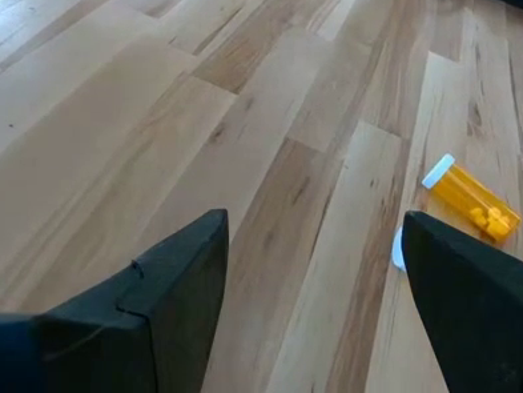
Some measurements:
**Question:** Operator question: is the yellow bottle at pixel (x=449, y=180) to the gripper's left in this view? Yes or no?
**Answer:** no

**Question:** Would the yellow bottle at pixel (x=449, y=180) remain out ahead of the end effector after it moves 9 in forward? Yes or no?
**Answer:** no

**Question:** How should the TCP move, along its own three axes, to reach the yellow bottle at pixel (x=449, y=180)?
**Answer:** right: 3.8 in, down: 2.2 in and forward: 6.4 in

